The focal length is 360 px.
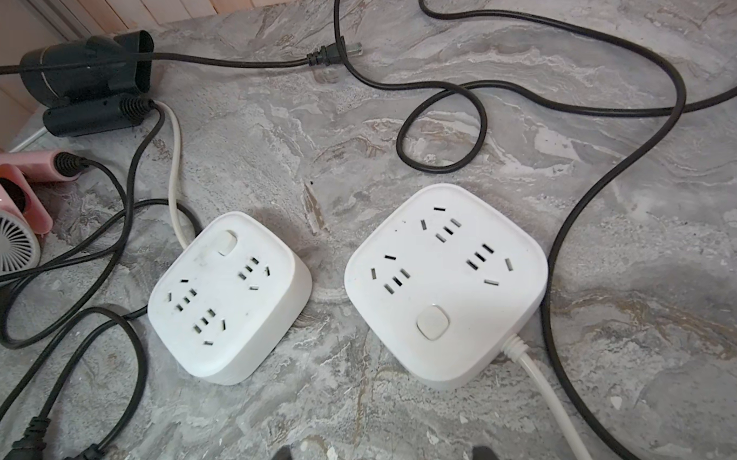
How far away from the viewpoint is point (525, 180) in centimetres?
25.4

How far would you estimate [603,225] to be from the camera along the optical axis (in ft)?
0.724

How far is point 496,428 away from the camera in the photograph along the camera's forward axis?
18.4cm

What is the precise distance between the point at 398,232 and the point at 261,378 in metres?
0.130

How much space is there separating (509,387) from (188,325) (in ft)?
0.676

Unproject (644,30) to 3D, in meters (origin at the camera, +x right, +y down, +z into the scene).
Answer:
(0.218, -0.145, 0.288)

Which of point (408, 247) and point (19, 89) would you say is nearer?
point (408, 247)

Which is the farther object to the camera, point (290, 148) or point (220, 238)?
point (290, 148)

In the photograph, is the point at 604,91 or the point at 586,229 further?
the point at 604,91

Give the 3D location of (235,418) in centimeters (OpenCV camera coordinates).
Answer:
(-8.7, 11.6, 23.3)

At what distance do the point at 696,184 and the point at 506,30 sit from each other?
0.665 ft

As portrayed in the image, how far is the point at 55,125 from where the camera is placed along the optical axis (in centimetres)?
46.0

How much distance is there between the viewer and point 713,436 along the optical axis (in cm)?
15.5

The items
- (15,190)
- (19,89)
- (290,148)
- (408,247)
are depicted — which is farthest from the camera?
(19,89)

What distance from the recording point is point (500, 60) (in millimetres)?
322

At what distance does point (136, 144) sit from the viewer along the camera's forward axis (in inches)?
17.18

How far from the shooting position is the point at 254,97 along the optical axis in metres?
0.408

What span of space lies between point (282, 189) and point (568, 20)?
0.929 ft

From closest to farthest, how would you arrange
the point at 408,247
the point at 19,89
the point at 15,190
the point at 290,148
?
the point at 408,247 < the point at 290,148 < the point at 15,190 < the point at 19,89

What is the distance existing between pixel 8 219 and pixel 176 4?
1.246 ft

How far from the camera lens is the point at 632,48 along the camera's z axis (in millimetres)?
278

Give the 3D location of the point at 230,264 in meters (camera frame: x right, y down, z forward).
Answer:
(-0.097, 0.024, 0.259)

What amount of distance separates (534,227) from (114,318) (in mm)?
330
